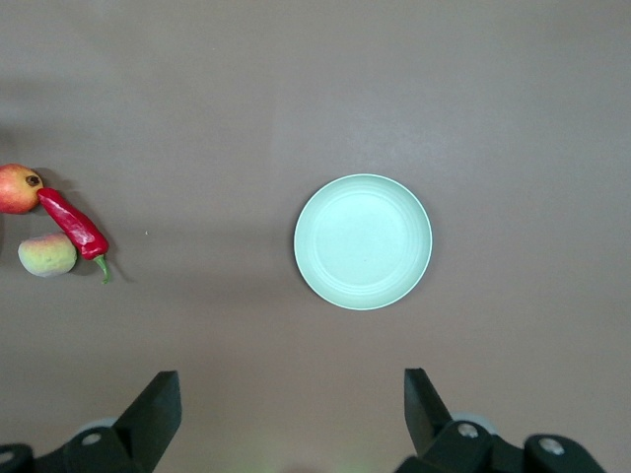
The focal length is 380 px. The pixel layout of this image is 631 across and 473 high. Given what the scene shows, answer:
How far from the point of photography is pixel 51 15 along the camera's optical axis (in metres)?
0.596

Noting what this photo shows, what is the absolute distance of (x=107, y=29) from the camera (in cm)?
59.8

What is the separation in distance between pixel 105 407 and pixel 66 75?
0.581m

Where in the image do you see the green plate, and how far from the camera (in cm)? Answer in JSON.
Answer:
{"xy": [363, 241], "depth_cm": 63.6}

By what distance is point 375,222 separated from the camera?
63.1 cm

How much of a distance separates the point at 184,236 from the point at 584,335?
711mm

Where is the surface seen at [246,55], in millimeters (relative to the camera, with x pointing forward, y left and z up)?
(600, 112, 289)

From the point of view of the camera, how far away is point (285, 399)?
0.686 m

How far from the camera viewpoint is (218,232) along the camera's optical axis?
0.643 m

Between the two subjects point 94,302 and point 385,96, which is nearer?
point 385,96

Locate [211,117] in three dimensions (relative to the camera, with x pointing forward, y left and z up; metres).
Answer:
(0.615, 0.172, 0.195)

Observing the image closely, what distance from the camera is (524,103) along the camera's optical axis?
603 millimetres

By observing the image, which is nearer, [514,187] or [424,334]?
[514,187]

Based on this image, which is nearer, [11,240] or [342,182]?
[342,182]

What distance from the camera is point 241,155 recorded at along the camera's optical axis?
24.54 inches

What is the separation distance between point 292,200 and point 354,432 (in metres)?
0.435

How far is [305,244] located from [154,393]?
503 mm

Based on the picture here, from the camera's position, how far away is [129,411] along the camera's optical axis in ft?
0.388
